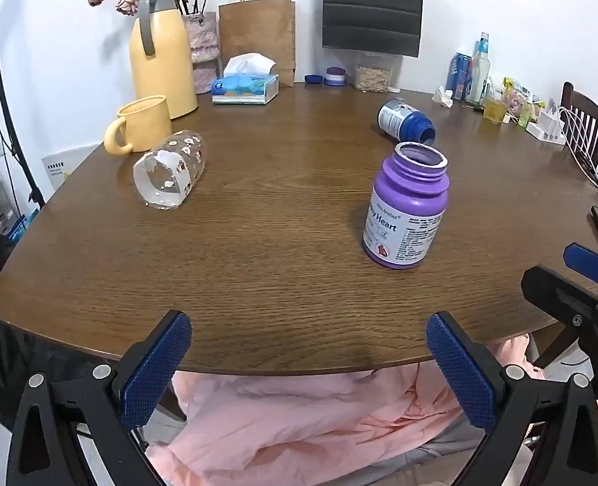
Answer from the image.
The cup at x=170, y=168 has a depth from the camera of 267 millimeters.
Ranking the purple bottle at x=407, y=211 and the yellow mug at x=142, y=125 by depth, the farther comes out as the yellow mug.
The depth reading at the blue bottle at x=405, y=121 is 386 millimeters.
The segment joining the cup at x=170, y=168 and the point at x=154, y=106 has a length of 216 millimeters.
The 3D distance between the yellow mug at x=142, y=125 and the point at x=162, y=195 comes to 197 millimeters.
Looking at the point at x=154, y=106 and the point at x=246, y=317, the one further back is the point at x=154, y=106.
